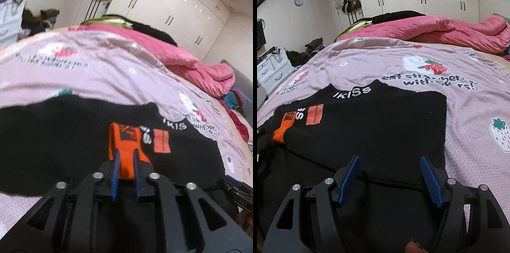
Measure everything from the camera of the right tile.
Distance of the spot at (446, 140) relative to the spot at (371, 221), in millimetres? Answer: Approximately 142 millimeters
What distance is the spot at (327, 130) from the camera at, in millimetres? Answer: Approximately 184 millimeters
The pink strawberry-print sheet at (478, 124) — depth, in millimetres? Answer: Approximately 160 millimeters
How far away from the viewer does the black sweater at (375, 124) sit, in millimetres? Answer: Approximately 175 millimeters
How far off is the spot at (330, 101) from whoever took this picture, in millimetres? Answer: Approximately 245 millimeters
